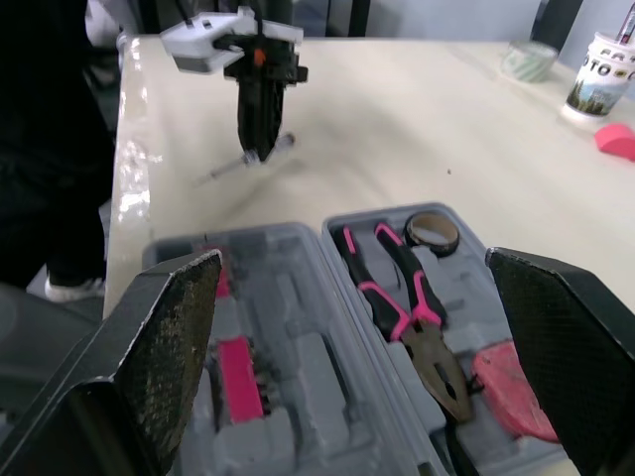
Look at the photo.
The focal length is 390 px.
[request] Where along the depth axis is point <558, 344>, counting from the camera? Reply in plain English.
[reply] The estimated depth of point <558, 344> from the camera is 0.072m.
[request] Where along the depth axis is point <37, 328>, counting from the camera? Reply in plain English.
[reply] The estimated depth of point <37, 328> from the camera is 0.337m.
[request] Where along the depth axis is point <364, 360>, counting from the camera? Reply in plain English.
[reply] The estimated depth of point <364, 360> from the camera is 0.222m.
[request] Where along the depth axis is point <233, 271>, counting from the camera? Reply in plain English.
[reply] The estimated depth of point <233, 271> from the camera is 0.271m.
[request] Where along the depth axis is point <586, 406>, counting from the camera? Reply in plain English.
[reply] The estimated depth of point <586, 406> from the camera is 0.065m.
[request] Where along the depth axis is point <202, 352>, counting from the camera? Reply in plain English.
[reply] The estimated depth of point <202, 352> from the camera is 0.085m.
